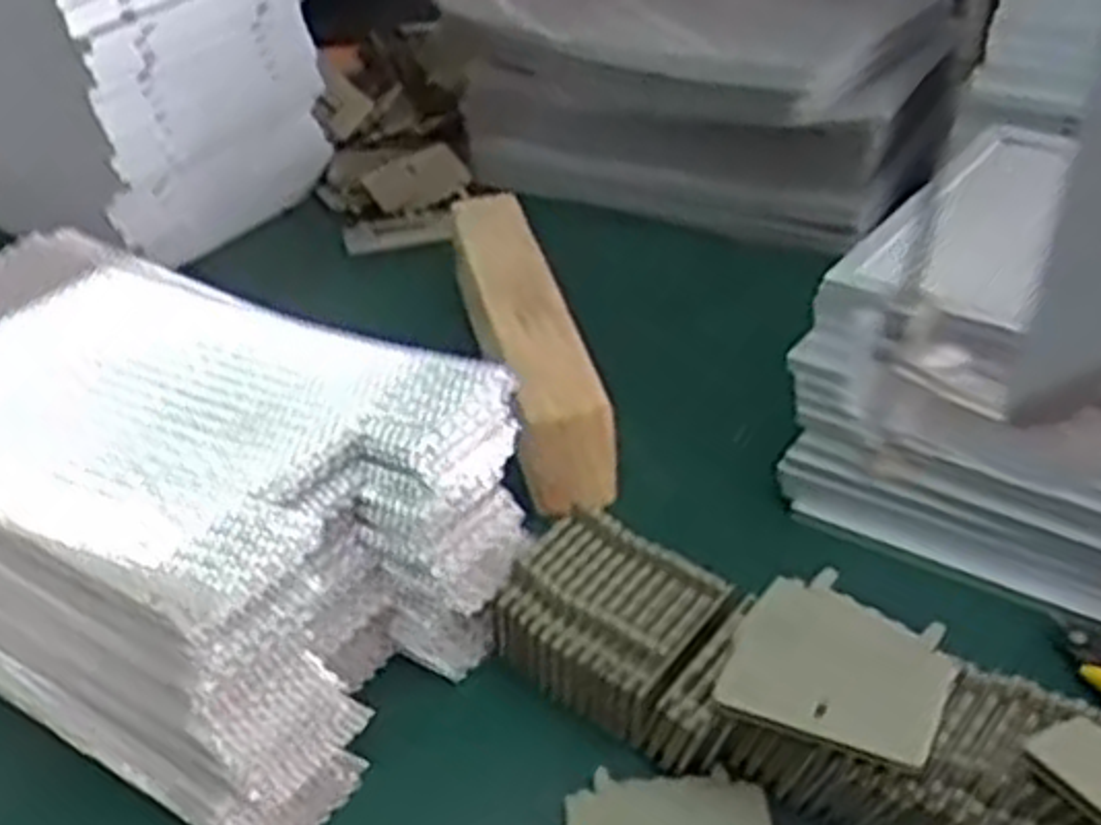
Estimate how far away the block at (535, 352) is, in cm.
81.9
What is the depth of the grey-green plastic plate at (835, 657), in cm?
55.2
